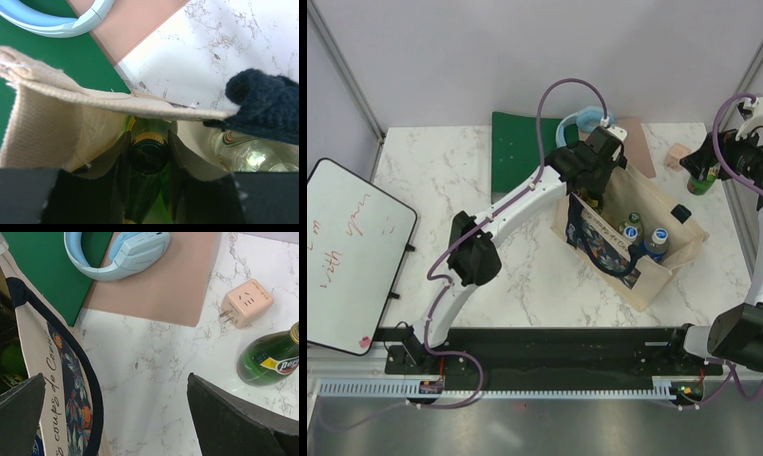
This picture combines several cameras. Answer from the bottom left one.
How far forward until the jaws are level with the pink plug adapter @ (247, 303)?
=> 243mm
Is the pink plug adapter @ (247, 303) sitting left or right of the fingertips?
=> right
